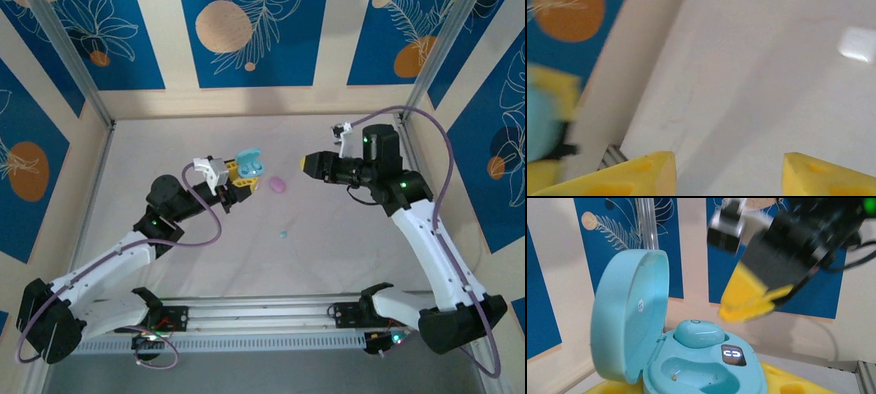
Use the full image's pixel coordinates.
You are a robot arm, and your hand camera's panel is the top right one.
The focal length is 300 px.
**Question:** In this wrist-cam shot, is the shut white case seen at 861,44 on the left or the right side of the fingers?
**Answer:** right

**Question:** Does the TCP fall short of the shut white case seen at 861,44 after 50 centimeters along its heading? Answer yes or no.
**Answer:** no

